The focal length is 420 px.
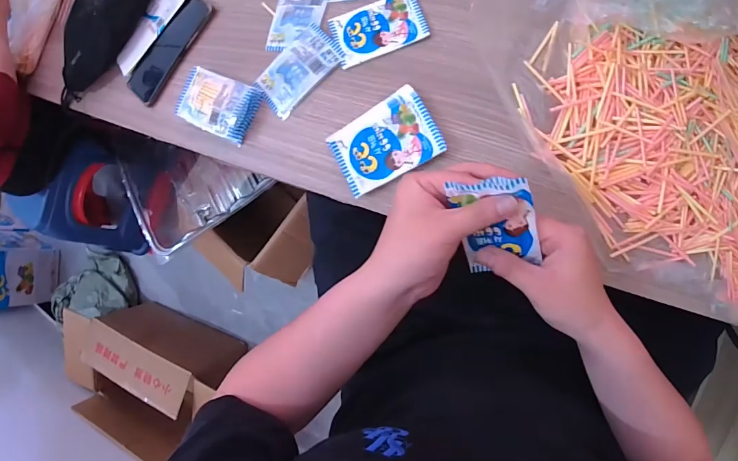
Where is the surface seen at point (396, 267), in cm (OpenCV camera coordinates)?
(2.0, 2.8, 31.8)

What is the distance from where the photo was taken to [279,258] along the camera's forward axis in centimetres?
86.6

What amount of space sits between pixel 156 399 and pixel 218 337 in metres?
0.26

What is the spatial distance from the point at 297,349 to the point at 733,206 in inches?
18.04

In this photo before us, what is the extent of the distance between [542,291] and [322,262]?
298 mm

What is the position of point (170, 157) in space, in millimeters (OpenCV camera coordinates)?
(-488, -171, 940)

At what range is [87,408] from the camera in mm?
930

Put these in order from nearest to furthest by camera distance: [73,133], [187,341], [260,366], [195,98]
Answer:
1. [260,366]
2. [195,98]
3. [73,133]
4. [187,341]

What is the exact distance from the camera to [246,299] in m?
1.17

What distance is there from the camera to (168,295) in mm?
1246

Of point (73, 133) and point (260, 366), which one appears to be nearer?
point (260, 366)

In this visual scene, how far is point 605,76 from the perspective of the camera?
1.166ft

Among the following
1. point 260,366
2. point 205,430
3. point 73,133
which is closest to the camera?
point 205,430

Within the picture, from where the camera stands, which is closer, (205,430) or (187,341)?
(205,430)

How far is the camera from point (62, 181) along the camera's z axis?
2.565 ft

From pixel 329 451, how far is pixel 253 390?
11.4 centimetres

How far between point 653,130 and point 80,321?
130.2 cm

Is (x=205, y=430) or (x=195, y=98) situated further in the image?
(x=195, y=98)

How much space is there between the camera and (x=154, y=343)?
973 millimetres

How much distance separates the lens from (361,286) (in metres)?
0.33

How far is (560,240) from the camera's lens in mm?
313

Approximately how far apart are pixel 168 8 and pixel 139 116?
0.534 ft

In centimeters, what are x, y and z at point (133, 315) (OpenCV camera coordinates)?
(-69.9, 25.6, 109.5)
